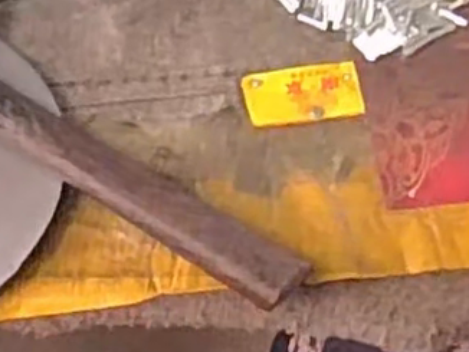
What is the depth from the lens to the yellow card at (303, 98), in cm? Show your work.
Opposite edges: (243, 102), (362, 88)
Real span across the line of sight ~ 4.7 cm
Span in the image = sqrt((362 - 243)**2 + (102 - 88)**2) = 120 px
Focal length ~ 860 px
Distance = focal length * real span / span in the image = 860 * 4.7 / 120 = 33.7 cm
